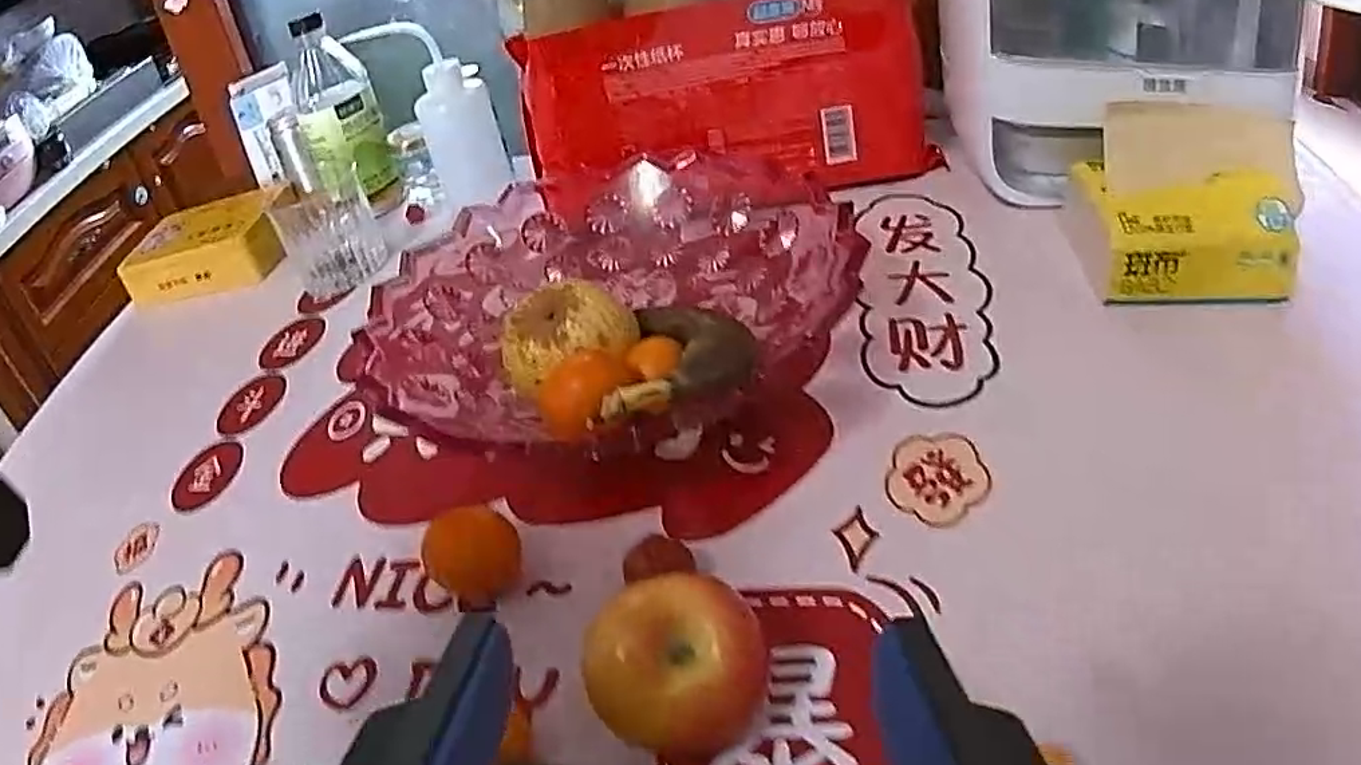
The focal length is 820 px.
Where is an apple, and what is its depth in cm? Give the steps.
Location: (677, 655)
Edges: (583, 665), (768, 665)
Apparent size = 768 − 583 = 185 px
Actual size ≈ 6.3 cm
Depth = focal length × actual size ÷ apparent size = 820 × 6.3 ÷ 185 = 27.9 cm
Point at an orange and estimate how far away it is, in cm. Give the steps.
Location: (469, 547)
Edges: (432, 520), (513, 582)
Apparent size = √((513 − 432)² + (582 − 520)²) = 102 px
Actual size ≈ 4.5 cm
Depth = focal length × actual size ÷ apparent size = 820 × 4.5 ÷ 102 = 36.2 cm
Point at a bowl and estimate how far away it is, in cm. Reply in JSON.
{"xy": [744, 237], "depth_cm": 48.5}
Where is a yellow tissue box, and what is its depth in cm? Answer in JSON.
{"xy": [1221, 237], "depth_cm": 39.0}
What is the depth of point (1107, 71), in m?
0.426
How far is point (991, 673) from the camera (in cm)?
29.2
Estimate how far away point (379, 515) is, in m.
0.411
